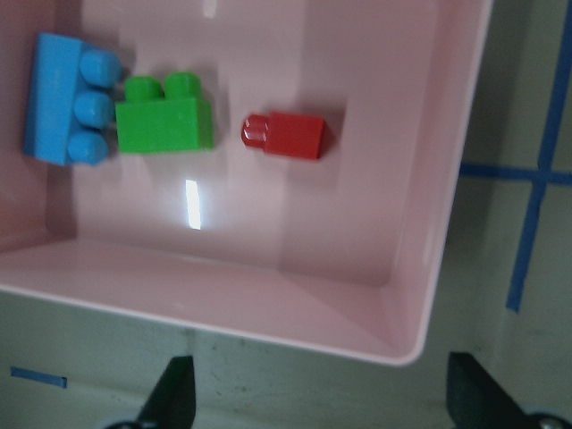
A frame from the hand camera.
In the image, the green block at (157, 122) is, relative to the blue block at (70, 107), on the right.
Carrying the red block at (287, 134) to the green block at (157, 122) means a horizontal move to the left in the frame.
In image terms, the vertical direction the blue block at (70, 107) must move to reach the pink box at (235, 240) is down.
